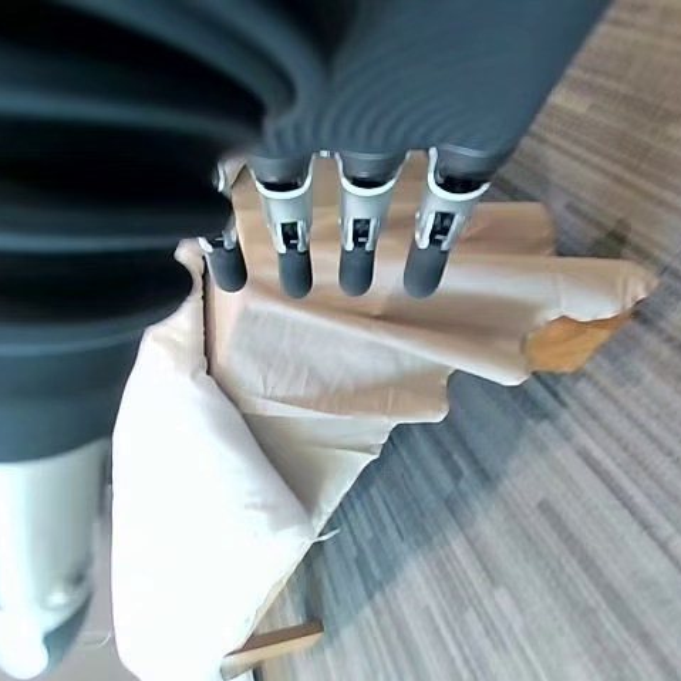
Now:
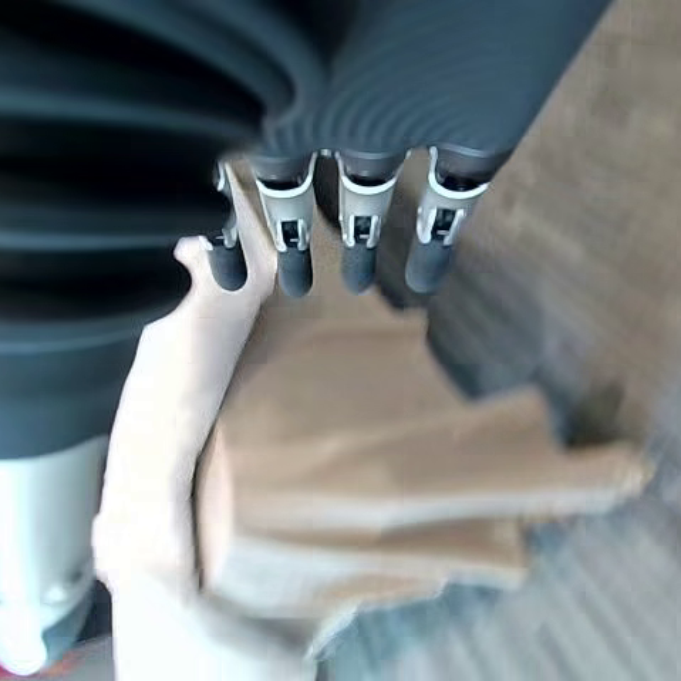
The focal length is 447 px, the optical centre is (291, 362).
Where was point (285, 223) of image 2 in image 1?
on the gripper
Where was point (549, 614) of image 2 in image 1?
[549, 480]
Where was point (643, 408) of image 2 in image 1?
[645, 244]
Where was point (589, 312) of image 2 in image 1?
[593, 166]
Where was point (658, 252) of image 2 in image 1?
[659, 91]
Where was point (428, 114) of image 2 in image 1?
on the gripper
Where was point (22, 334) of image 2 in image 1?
on the gripper
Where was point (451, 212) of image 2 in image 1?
on the gripper
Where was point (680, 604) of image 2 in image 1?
out of view
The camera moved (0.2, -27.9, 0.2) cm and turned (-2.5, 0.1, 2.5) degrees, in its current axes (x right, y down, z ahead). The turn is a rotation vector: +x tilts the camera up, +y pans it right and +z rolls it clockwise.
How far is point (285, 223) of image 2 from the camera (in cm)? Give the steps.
In image 1: it moves with the camera, so can't triangulate
Depth ≈ 14.3 cm
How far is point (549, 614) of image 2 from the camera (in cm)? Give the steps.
In image 1: (549, 480)
Lens distortion: small
Without the rotation = (549, 480) rotated by (2.5, -0.1, -2.5) degrees = (550, 448)
Shift in y = 448 − 614 = -166 px
Pixels from centre = 448 − 362 = 86 px
Depth = (focal length × move down − pixels from centre × move ahead) ÷ shift = (447 × (-27.9) − 86 × 0.2) ÷ (-166) = (-12471.3 − 17.2) ÷ (-166) = -12488.5 ÷ (-166) = 75.2 cm
